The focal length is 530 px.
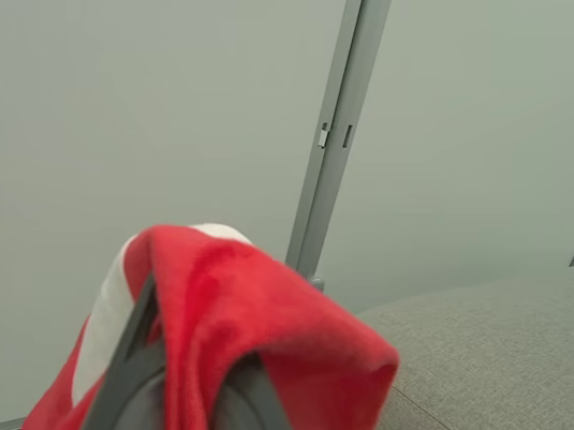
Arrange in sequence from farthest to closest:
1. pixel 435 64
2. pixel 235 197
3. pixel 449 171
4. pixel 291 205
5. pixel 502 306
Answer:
pixel 449 171 > pixel 435 64 > pixel 291 205 > pixel 235 197 > pixel 502 306

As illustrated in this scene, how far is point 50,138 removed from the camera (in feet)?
1.79

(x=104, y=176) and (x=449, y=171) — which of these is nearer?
(x=104, y=176)

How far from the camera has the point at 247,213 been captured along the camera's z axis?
2.552ft

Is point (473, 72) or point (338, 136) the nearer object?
point (338, 136)

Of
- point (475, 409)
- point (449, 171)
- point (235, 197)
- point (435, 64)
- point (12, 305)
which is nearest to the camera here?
point (475, 409)

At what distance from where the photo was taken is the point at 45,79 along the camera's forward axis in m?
0.52

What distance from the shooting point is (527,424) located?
0.47 meters

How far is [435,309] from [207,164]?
32.6cm

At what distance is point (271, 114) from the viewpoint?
74.0 cm

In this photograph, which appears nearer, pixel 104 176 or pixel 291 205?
pixel 104 176

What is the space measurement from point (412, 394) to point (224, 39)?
1.461 ft

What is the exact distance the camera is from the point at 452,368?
0.53m

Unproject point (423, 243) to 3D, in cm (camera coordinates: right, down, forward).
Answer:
(26.0, 5.8, 109.4)

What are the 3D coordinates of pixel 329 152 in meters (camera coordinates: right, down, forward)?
(0.064, -0.095, 0.844)

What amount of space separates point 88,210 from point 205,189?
0.17 meters

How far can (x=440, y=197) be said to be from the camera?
1067 mm

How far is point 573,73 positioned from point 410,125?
46.2cm

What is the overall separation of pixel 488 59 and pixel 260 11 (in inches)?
19.27

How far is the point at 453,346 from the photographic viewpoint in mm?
557

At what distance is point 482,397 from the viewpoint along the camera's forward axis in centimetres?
49.5

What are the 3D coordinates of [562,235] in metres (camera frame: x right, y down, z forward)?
(0.682, 0.055, 1.477)

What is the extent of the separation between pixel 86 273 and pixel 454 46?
0.68 m
